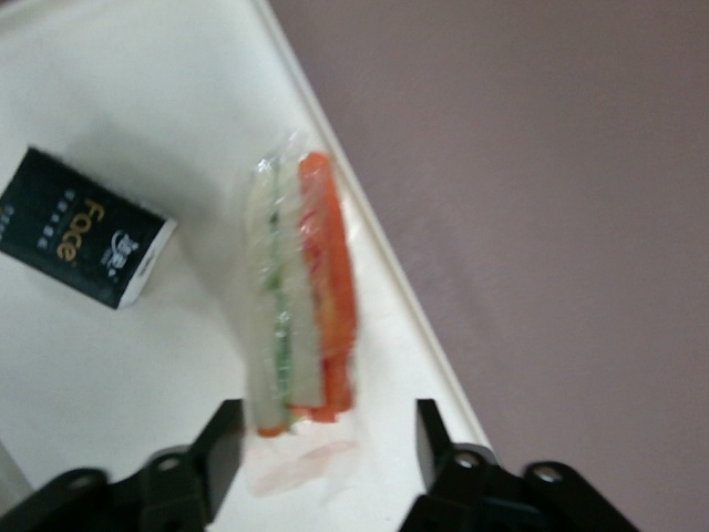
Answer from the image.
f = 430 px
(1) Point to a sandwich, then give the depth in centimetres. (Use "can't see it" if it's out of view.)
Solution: 296,323, 16.8 centimetres
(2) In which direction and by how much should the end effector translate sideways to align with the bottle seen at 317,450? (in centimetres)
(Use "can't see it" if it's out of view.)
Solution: can't see it
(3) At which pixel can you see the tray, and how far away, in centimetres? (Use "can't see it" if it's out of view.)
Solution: 100,365, 24.3 centimetres
